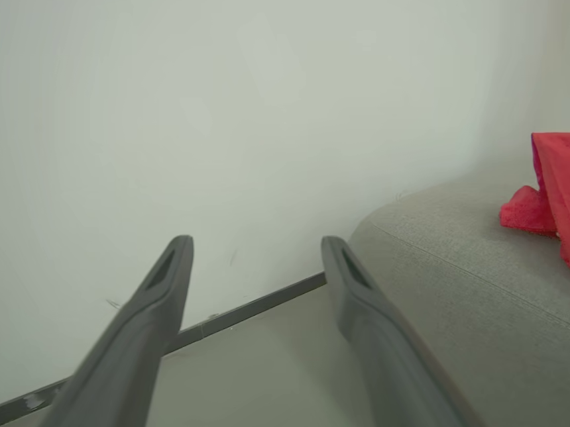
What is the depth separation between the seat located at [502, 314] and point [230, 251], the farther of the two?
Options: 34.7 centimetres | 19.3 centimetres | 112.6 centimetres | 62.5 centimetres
34.7 centimetres
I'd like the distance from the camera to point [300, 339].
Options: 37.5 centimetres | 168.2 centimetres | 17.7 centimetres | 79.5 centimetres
79.5 centimetres
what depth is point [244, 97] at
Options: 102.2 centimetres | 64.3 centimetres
64.3 centimetres
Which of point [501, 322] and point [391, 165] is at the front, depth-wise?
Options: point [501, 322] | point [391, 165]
point [501, 322]
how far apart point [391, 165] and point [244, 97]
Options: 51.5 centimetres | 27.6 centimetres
51.5 centimetres
